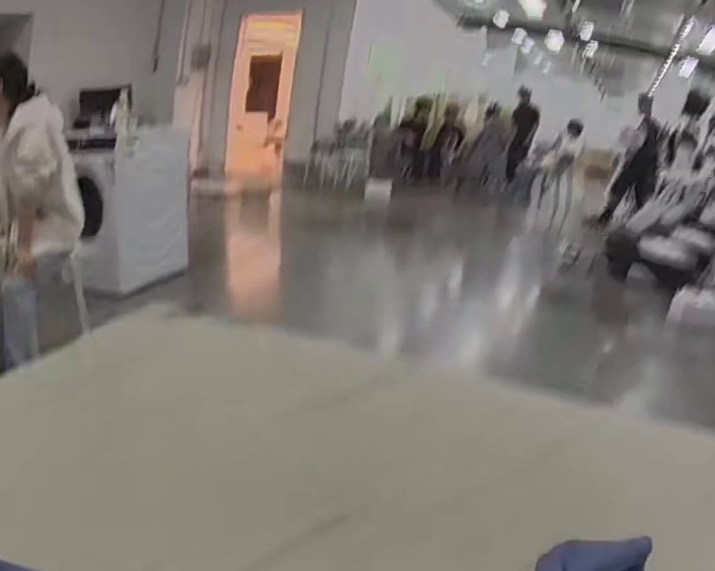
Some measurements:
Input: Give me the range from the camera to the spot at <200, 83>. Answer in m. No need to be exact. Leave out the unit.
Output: 7.80
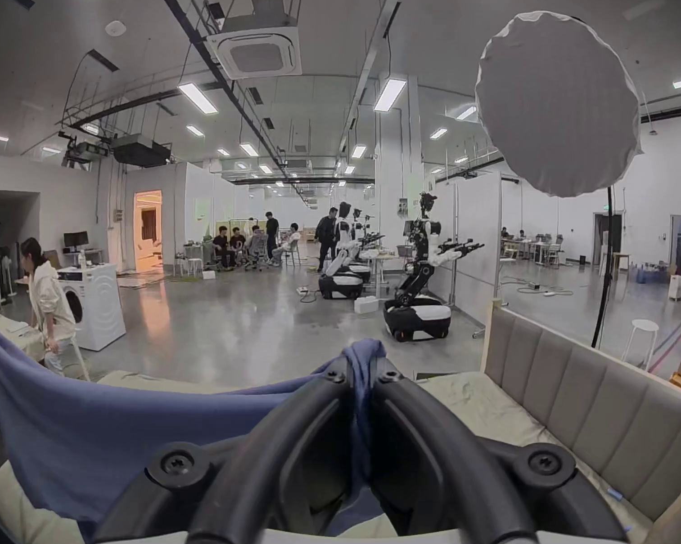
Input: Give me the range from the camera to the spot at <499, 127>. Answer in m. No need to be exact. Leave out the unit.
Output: 0.95
